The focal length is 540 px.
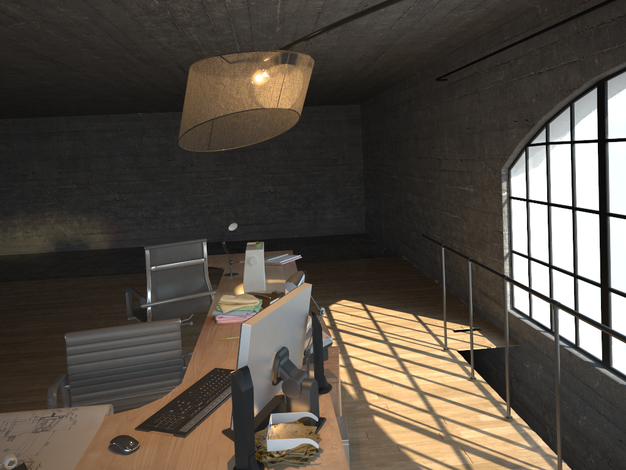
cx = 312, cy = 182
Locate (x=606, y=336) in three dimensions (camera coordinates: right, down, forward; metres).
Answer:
(1.75, 0.92, 3.22)

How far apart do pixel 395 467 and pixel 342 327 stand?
220 centimetres

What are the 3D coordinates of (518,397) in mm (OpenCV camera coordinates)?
(1647, 1724, 4332)

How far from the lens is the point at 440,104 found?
587cm

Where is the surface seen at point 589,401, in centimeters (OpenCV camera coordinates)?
(171, 135, 333)

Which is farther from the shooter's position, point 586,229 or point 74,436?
point 586,229

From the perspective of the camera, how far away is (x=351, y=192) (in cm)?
1088

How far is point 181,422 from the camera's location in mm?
1723

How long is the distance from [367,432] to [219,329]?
3.59 feet

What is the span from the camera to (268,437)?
153 centimetres

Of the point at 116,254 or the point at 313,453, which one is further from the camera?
the point at 116,254

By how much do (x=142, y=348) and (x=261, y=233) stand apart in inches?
330

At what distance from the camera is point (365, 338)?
457 centimetres

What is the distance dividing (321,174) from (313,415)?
364 inches

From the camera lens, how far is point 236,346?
2409mm

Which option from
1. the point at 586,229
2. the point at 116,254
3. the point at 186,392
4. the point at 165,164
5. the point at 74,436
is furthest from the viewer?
the point at 586,229

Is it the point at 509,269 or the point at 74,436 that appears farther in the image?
the point at 509,269

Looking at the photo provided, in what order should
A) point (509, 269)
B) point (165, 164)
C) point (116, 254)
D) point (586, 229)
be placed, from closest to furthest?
point (509, 269) < point (116, 254) < point (165, 164) < point (586, 229)

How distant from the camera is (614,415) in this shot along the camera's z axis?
10.2 ft

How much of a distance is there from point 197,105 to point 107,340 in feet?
4.37

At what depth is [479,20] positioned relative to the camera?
13.3ft

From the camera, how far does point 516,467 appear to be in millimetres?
2638

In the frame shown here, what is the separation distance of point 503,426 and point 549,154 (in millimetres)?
12712
